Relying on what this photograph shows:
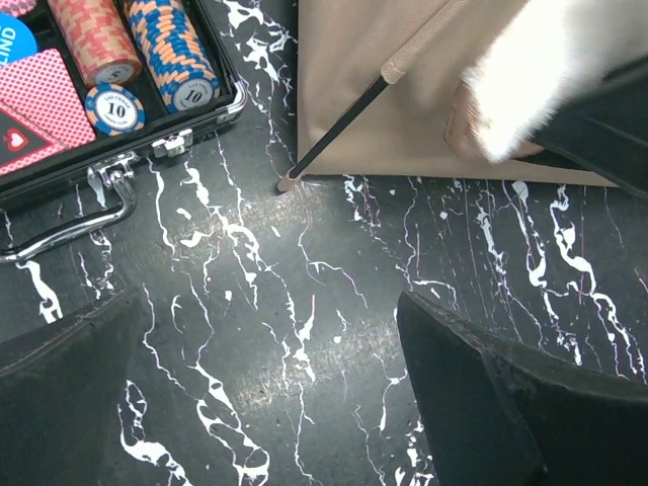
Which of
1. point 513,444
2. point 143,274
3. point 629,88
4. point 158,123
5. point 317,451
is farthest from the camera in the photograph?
point 317,451

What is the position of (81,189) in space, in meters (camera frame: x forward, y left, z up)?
(0.291, 0.170, 0.037)

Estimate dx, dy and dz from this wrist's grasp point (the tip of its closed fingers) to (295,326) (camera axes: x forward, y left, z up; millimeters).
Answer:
(183, 3, -44)

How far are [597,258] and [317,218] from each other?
10.40 inches

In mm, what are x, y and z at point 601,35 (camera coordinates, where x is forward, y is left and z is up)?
(236, -138, 103)

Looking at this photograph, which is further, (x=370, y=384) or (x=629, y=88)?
(x=370, y=384)

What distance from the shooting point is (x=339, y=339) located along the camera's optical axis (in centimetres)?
34.1

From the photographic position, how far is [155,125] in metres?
0.273

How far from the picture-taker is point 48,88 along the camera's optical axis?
10.42 inches

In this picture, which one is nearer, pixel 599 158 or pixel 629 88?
pixel 629 88

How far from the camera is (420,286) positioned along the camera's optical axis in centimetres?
36.5

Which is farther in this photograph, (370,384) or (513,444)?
(370,384)

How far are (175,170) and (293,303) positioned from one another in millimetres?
132

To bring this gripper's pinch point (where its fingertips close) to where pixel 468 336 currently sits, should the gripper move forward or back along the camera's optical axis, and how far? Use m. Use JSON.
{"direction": "back", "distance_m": 0.044}

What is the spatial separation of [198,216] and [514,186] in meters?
0.272

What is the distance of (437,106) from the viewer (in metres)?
0.272

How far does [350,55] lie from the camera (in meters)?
0.260

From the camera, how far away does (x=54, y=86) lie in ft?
0.870

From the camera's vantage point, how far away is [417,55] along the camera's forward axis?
22.4 cm

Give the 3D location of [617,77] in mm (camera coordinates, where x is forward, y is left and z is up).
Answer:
(233, -143, 81)

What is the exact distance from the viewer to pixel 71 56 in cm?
27.4

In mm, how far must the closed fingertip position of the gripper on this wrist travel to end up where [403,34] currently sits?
168

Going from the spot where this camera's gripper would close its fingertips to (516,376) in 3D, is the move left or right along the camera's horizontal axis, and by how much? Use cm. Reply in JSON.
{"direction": "right", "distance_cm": 5.3}

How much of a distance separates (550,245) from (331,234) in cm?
20.1

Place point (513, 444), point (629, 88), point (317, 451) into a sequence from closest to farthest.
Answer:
1. point (513, 444)
2. point (629, 88)
3. point (317, 451)

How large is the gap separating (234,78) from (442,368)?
0.819 feet

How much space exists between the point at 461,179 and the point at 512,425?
32.5 cm
